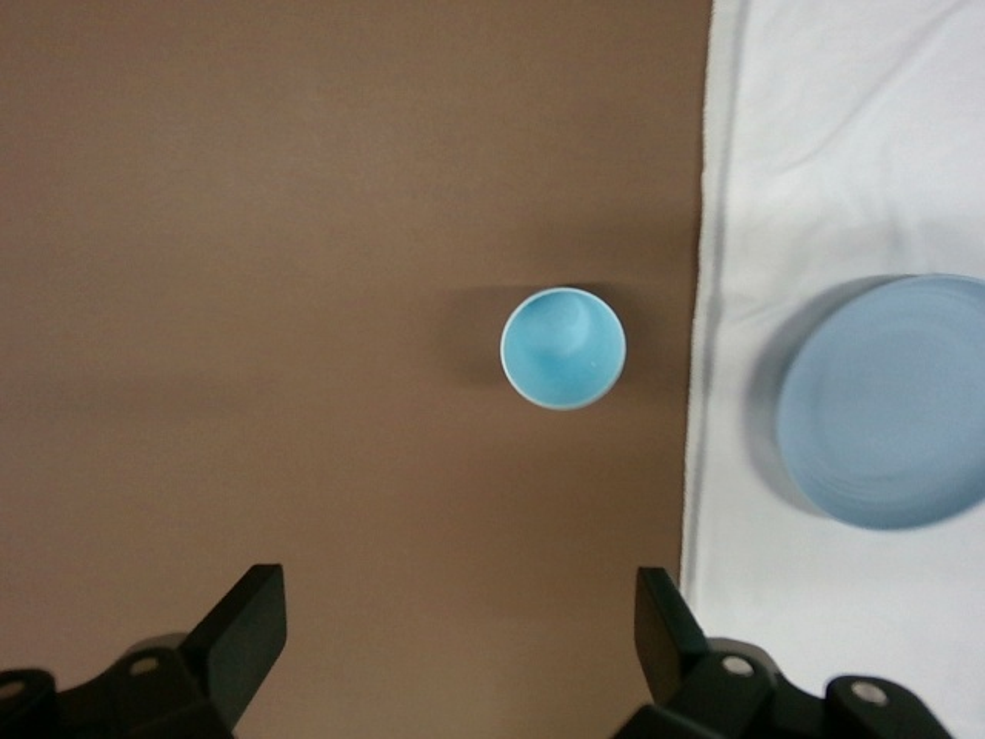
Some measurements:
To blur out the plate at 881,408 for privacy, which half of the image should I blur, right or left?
right

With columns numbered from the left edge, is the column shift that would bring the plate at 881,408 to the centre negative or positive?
negative

